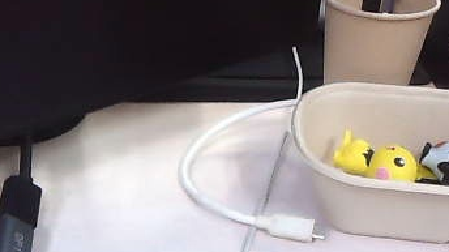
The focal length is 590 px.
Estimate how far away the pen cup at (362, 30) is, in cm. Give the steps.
Real size ≈ 6.3 cm
Edges: (326, 30), (426, 32)
Apparent size = √((426 - 326)² + (32 - 30)²) = 100 px
Distance = focal length · real size / apparent size = 590 · 6.3 / 100 = 37.2 cm
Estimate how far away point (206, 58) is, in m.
0.379
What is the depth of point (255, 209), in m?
0.347
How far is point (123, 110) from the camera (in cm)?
43.8
